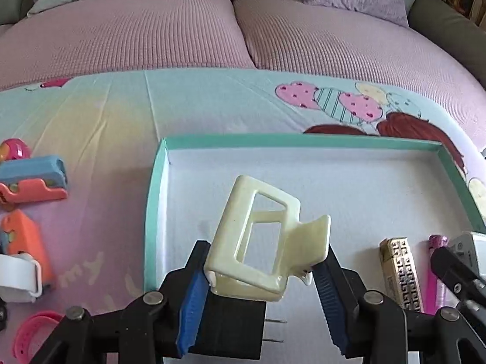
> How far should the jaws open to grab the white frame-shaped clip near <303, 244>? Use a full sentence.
Side to side, the width of the white frame-shaped clip near <303, 244> is about 4.2 cm.
